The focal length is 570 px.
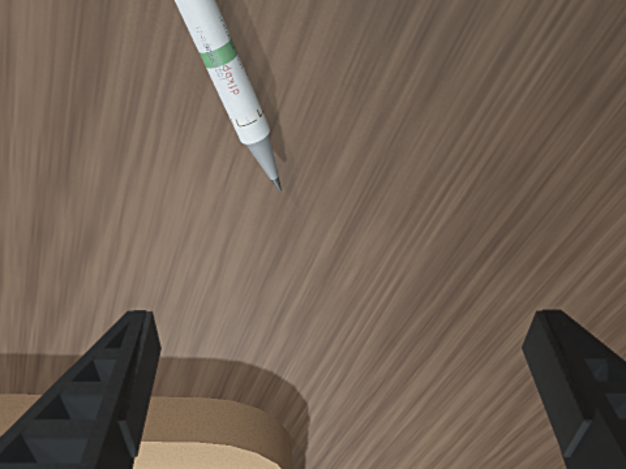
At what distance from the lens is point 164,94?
0.196 metres

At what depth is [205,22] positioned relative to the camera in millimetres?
170

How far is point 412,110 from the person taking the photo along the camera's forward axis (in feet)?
0.669

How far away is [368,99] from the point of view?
0.201 m

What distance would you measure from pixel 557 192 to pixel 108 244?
0.185 m

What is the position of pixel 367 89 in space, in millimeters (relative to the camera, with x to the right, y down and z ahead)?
(19, -50, 198)

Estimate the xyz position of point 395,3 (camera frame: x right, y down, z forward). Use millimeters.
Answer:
(26, -73, 180)

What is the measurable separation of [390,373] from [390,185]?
121mm

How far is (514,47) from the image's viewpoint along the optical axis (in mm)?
191

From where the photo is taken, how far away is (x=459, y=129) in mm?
210

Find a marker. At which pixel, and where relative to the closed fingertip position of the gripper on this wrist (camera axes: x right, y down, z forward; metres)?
(230, 80), offset (-0.033, -0.069, 0.063)

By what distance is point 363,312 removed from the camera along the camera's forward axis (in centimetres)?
27.1

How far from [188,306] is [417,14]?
6.35 inches

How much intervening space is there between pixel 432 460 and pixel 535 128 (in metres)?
0.235

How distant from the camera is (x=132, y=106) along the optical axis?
0.199m
